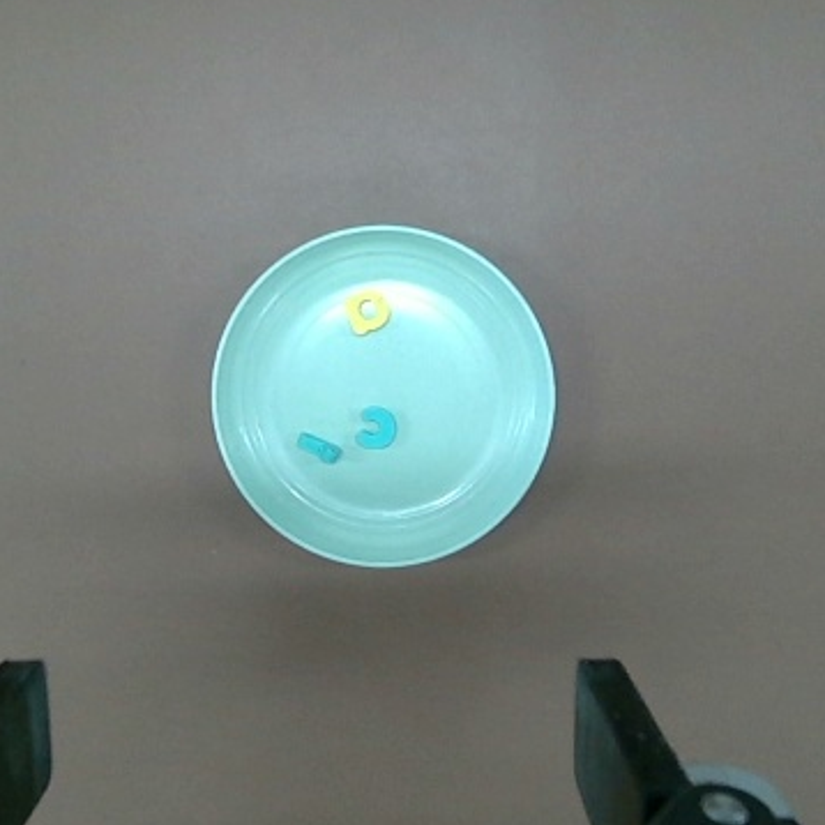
Straight-line distance, gripper fingertips to the green plate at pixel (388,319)? Answer in a sentence. The gap between the jaw tips and the green plate is about 376mm.
